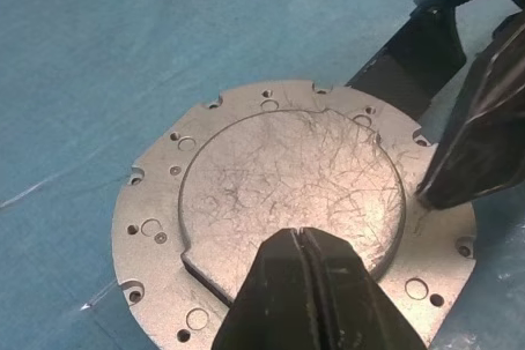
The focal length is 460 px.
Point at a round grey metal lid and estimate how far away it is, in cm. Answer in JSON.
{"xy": [273, 156], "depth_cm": 12.8}
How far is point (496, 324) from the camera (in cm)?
13.8
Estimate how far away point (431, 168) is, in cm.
10.2
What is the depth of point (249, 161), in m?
0.127
